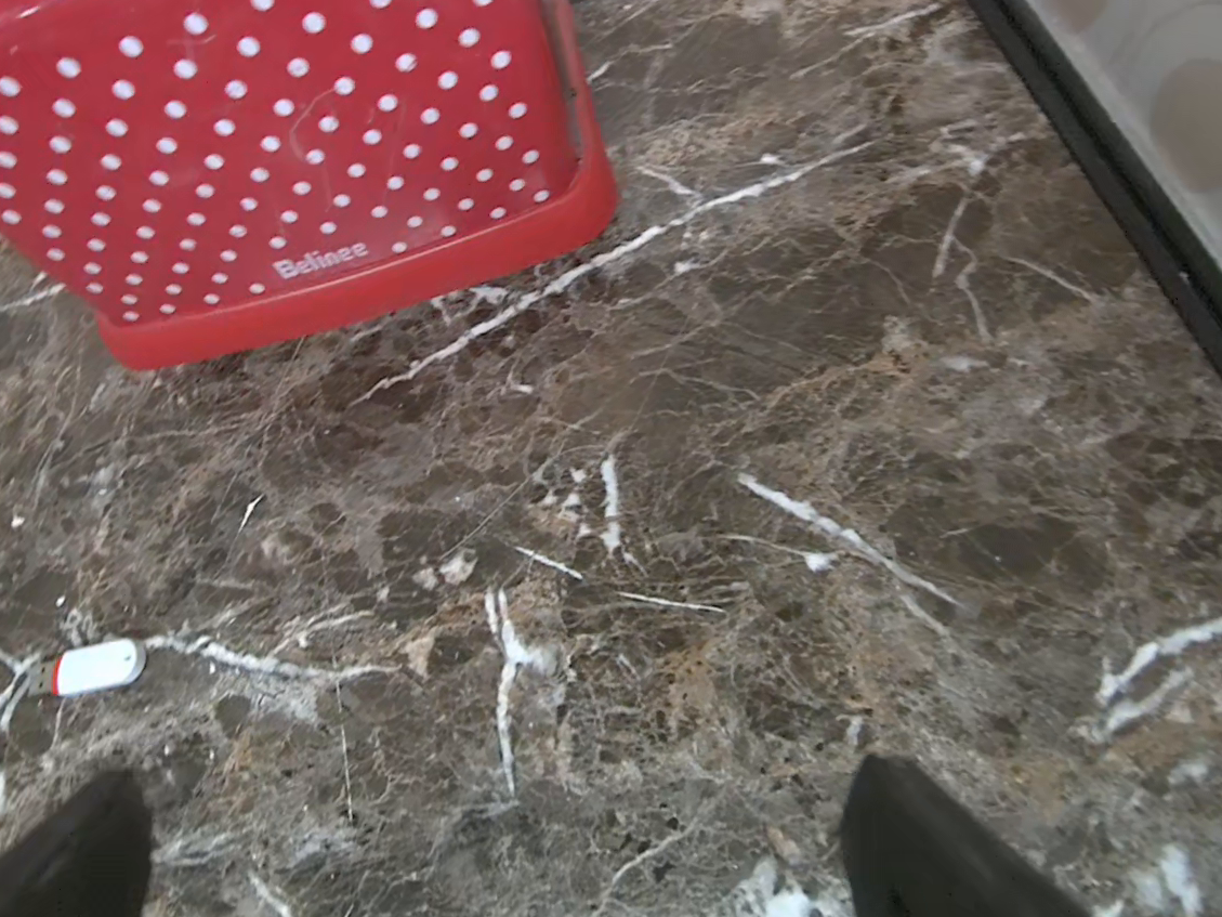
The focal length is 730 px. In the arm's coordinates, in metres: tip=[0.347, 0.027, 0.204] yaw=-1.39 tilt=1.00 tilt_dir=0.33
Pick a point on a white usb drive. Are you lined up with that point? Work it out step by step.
White usb drive: pixel (97, 668)
Where the gripper would land if lowered vertically: (633, 820)
Gap right in the picture ~ -0.233 m
Gap up in the picture ~ 0.056 m
Picture right, in the arm's axes = (cos(yaw), sin(yaw)) = (cos(-1.39), sin(-1.39)) = (0.180, -0.984)
Picture up, in the arm's axes = (-sin(yaw), cos(yaw)) = (0.984, 0.180)
Move = gap right * picture right + gap up * picture up = -0.233 * (0.180, -0.984) + 0.056 * (0.984, 0.180) = (0.013, 0.239) m
Goal = tip + move = (0.347, 0.027) + (0.013, 0.239) = (0.360, 0.266) m
Distance to move = sqrt(0.013**2 + 0.239**2) = 0.239 m
Lined up (within 0.02 m)? 0.239 >= 0.02, so no
